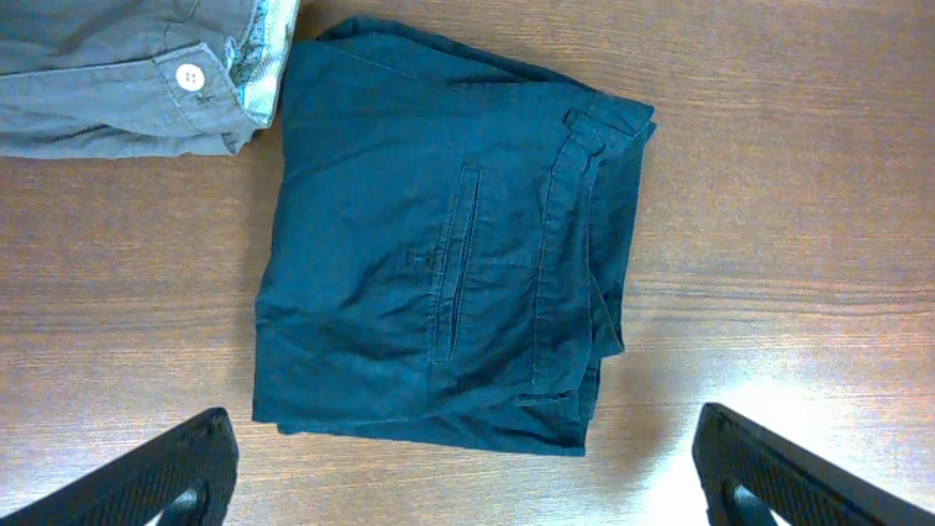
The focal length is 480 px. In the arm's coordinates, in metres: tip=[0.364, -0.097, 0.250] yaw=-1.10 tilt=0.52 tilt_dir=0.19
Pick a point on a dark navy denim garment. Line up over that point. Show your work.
Dark navy denim garment: pixel (440, 300)
Where the gripper would land: (413, 328)
Error right in the image ~ 0.018 m
Error up in the image ~ 0.018 m
Image right, in the arm's axes = (cos(yaw), sin(yaw)) = (cos(-1.10), sin(-1.10)) = (0.454, -0.891)
Image up, in the arm's axes = (-sin(yaw), cos(yaw)) = (0.891, 0.454)
Move = error right * image right + error up * image up = 0.018 * (0.454, -0.891) + 0.018 * (0.891, 0.454) = (0.024, -0.008) m
New position = tip + move = (0.364, -0.097) + (0.024, -0.008) = (0.388, -0.105) m
Distance to move = sqrt(0.024**2 + (-0.008)**2) = 0.025 m
Already lined up (within 0.02 m)? 0.025 >= 0.02, so no
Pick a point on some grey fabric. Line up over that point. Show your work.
Grey fabric: pixel (95, 103)
Where the gripper would land: (413, 328)
Error right in the image ~ -0.189 m
Error up in the image ~ 0.134 m
Image right, in the arm's axes = (cos(yaw), sin(yaw)) = (cos(-1.10), sin(-1.10)) = (0.454, -0.891)
Image up, in the arm's axes = (-sin(yaw), cos(yaw)) = (0.891, 0.454)
Move = error right * image right + error up * image up = -0.189 * (0.454, -0.891) + 0.134 * (0.891, 0.454) = (0.034, 0.229) m
New position = tip + move = (0.364, -0.097) + (0.034, 0.229) = (0.398, 0.132) m
Distance to move = sqrt(0.034**2 + 0.229**2) = 0.232 m
Already lined up (within 0.02 m)? 0.232 >= 0.02, so no
